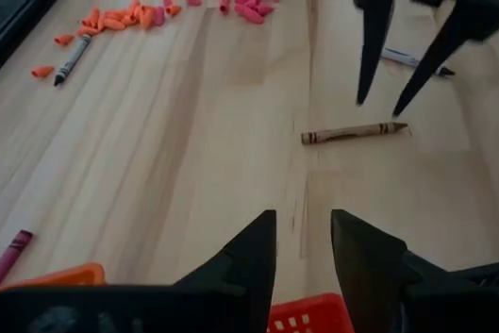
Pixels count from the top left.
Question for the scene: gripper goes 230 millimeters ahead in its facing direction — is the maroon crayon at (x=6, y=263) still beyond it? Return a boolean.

False

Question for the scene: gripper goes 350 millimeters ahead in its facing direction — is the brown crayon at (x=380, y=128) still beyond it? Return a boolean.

False

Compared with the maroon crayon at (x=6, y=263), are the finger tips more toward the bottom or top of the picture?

The finger tips are closer to the top edge than the maroon crayon at (x=6, y=263).

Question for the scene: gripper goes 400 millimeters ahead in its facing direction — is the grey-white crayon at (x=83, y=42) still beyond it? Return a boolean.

False

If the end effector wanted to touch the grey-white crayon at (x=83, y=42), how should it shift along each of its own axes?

It's 26.3 centimeters left, 7.9 centimeters up and 32.0 centimeters forward in the gripper's frame.

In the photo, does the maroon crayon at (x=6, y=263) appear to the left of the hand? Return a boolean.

True

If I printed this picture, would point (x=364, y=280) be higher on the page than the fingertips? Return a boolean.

False.

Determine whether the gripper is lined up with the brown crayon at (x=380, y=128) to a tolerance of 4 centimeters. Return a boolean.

False

